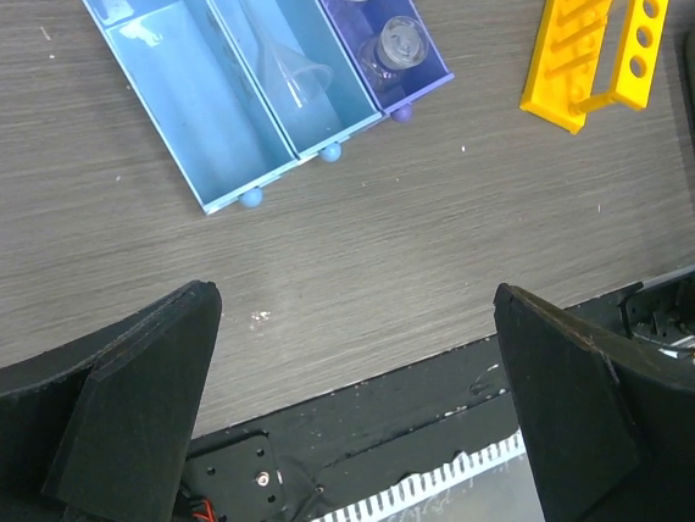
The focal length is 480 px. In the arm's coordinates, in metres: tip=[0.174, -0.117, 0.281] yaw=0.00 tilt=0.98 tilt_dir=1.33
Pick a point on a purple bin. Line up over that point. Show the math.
Purple bin: at (361, 21)
Spot straight below the gripper: (250, 270)
Gap right in the image: about 0.096 m
Gap up in the image: about 0.229 m
Image right, in the arm's axes = (cos(yaw), sin(yaw)) = (cos(0.00), sin(0.00)) = (1.000, 0.000)
Image up, in the arm's axes = (-sin(yaw), cos(yaw)) = (0.000, 1.000)
Move = gap right * image right + gap up * image up = 0.096 * (1.000, 0.000) + 0.229 * (0.000, 1.000) = (0.096, 0.229) m
Target = tip + move = (0.174, -0.117) + (0.096, 0.229) = (0.270, 0.112) m
Distance to move = sqrt(0.096^2 + 0.229^2) = 0.248 m
Lined up to begin with (within 0.02 m)? 0.248 >= 0.02, so no
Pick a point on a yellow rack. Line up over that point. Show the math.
Yellow rack: at (565, 64)
Spot straight below the gripper: (250, 270)
Gap right in the image: about 0.297 m
Gap up in the image: about 0.204 m
Image right, in the arm's axes = (cos(yaw), sin(yaw)) = (cos(0.00), sin(0.00)) = (1.000, 0.000)
Image up, in the arm's axes = (-sin(yaw), cos(yaw)) = (0.000, 1.000)
Move = gap right * image right + gap up * image up = 0.297 * (1.000, 0.000) + 0.204 * (0.000, 1.000) = (0.297, 0.204) m
Target = tip + move = (0.174, -0.117) + (0.297, 0.204) = (0.471, 0.087) m
Distance to move = sqrt(0.297^2 + 0.204^2) = 0.360 m
Lined up to begin with (within 0.02 m)? 0.360 >= 0.02, so no
